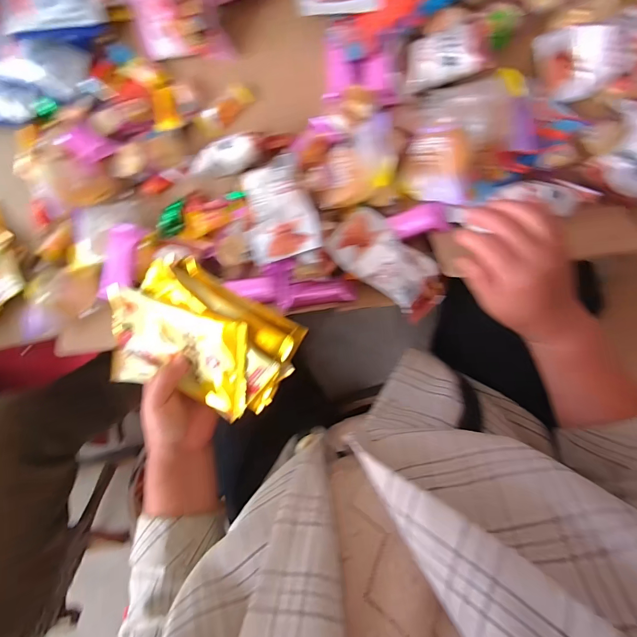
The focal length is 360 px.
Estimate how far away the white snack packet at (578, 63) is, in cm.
43.5
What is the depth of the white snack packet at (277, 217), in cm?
42.8
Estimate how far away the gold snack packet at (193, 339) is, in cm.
36.5
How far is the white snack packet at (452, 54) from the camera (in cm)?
41.7
